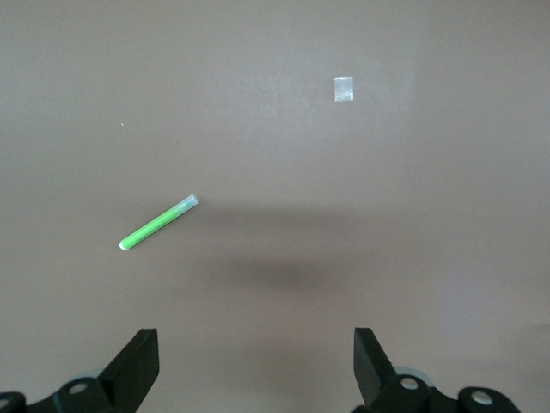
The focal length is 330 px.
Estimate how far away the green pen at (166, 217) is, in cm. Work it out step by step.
True span ≈ 13.3 cm
Endpoints: (120, 248), (196, 198)
Span in the image = √((196 − 120)² + (248 − 198)²) = 91 px
Distance = focal length × true span / span in the image = 330 × 13.3 / 91 = 48.2 cm
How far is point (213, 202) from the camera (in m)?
0.471
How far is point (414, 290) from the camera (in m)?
0.488
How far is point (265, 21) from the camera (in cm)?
42.6
